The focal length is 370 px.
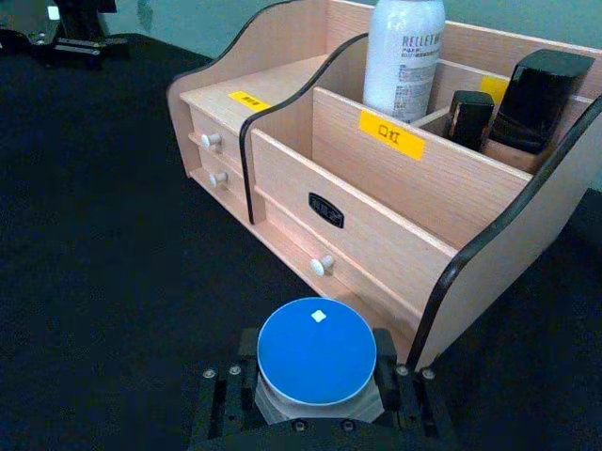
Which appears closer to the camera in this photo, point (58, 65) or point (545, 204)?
point (545, 204)

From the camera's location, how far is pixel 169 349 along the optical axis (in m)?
0.229

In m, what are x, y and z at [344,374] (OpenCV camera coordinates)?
(0.017, 0.056, 0.138)

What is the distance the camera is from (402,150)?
0.747ft

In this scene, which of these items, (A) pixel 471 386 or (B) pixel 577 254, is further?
(B) pixel 577 254

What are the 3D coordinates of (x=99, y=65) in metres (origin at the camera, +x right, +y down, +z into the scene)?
(-0.182, -0.147, 0.335)

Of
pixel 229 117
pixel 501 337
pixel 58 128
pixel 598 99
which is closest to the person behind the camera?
pixel 598 99

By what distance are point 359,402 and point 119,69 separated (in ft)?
2.201

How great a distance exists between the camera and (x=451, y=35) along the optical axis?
0.931ft

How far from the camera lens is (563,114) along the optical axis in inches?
7.77

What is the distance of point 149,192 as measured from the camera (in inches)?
13.92

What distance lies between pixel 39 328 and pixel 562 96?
328 millimetres

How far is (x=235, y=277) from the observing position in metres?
0.272

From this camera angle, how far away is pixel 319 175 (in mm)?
209

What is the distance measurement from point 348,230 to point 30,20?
34.1 cm

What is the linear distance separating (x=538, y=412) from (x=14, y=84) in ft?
2.518

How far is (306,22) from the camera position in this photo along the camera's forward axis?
0.363 metres

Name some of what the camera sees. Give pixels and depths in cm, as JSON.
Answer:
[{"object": "jar", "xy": [316, 350], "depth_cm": 14.4}]
